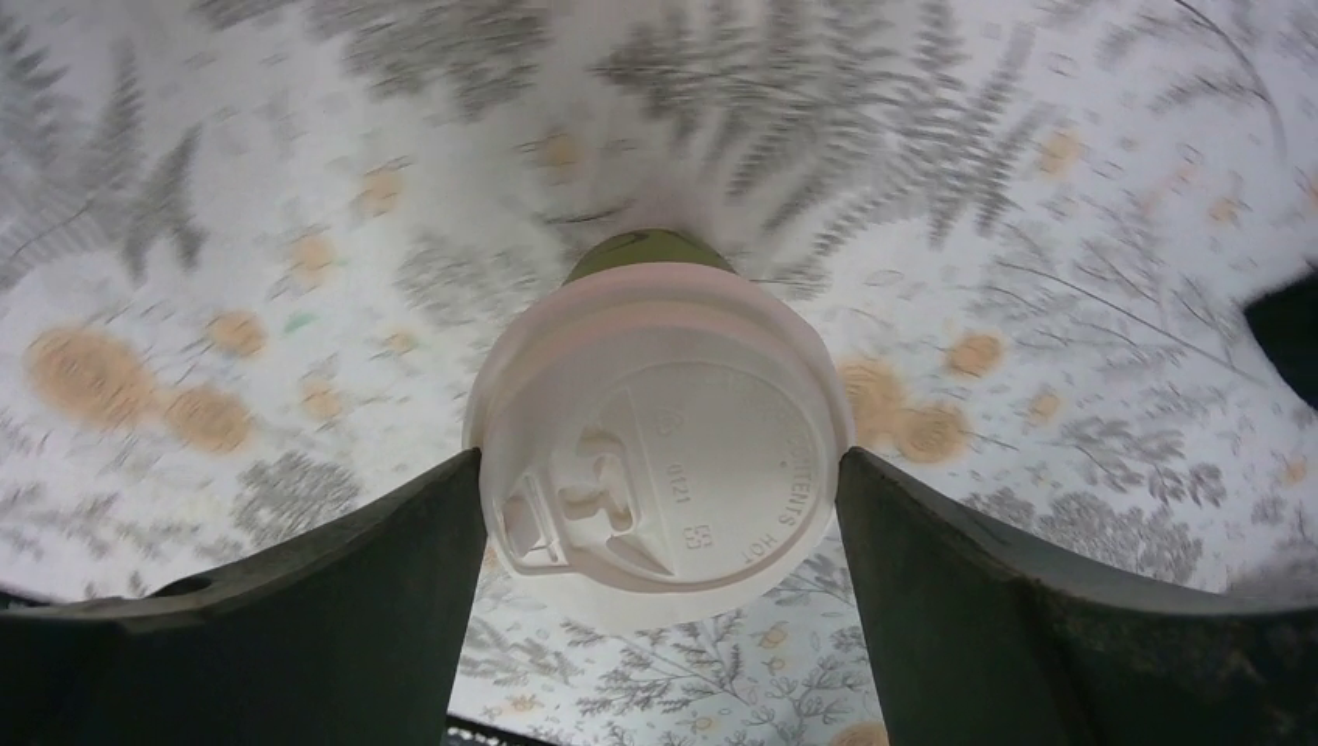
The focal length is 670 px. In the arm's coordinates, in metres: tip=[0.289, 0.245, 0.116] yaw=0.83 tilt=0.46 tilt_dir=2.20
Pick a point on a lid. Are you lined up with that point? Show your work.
Lid: at (661, 420)
Where the gripper would land: (661, 463)
Gap right in the image ≈ 0.000 m
Gap up in the image ≈ 0.015 m
Image right, in the arm's axes = (cos(yaw), sin(yaw)) = (cos(0.83), sin(0.83)) = (0.675, 0.738)
Image up, in the arm's axes = (-sin(yaw), cos(yaw)) = (-0.738, 0.675)
Move = gap right × image right + gap up × image up = 0.000 × (0.675, 0.738) + 0.015 × (-0.738, 0.675) = (-0.011, 0.010) m
Target = tip + move = (0.289, 0.245) + (-0.011, 0.010) = (0.278, 0.255) m
Distance to move = √((-0.011)² + 0.010²) = 0.015 m
Lined up (within 0.02 m)? 0.015 < 0.02, so yes
